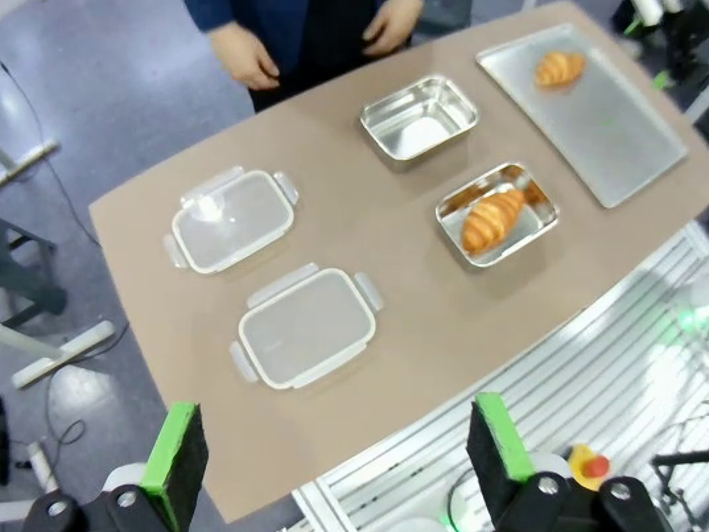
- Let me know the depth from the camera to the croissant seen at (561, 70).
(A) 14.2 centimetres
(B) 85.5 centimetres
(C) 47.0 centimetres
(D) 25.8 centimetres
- B
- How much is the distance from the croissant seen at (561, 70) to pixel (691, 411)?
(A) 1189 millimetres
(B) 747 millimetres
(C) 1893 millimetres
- B
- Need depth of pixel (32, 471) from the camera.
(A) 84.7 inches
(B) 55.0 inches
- B
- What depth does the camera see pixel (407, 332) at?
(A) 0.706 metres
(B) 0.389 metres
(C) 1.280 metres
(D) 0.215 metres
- A
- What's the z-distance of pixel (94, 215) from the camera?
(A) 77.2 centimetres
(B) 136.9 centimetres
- A
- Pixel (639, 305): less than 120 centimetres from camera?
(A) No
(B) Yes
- B
